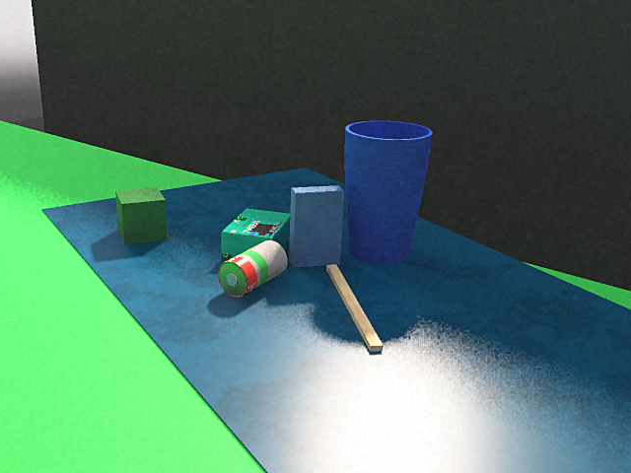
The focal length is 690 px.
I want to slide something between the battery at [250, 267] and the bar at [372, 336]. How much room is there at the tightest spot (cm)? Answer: 4.1 cm
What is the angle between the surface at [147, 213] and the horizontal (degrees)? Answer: 90 deg
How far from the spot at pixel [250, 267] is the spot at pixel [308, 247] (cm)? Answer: 8.3 cm
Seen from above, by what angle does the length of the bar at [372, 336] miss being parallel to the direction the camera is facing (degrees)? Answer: 13 deg
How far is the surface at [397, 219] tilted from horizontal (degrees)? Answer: 84 deg
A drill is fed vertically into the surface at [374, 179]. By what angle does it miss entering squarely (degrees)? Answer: 86 deg
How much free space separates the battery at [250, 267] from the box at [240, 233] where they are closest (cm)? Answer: 0.8 cm
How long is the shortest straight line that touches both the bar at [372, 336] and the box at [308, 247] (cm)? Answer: 0.8 cm
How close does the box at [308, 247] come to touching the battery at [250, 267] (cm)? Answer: 2.1 cm
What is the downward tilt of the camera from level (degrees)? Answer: 22 deg
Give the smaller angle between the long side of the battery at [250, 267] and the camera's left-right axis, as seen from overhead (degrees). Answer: 59 deg
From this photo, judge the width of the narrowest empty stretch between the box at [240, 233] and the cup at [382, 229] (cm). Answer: 5.7 cm
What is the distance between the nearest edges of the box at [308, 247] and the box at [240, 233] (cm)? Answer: 1.1 cm
